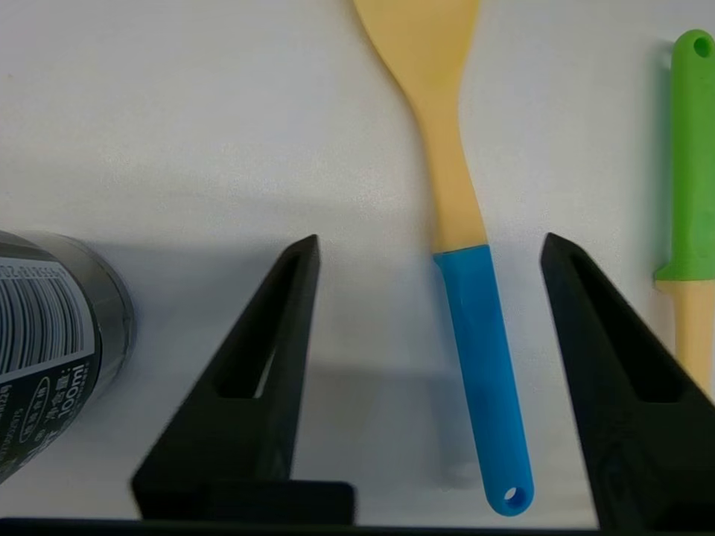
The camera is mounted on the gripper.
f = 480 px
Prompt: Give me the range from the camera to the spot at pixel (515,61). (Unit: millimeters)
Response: 129 mm

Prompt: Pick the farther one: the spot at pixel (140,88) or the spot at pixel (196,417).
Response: the spot at pixel (140,88)

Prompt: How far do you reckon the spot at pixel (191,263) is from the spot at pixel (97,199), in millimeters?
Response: 27 mm

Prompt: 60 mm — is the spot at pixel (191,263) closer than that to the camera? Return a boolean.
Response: false

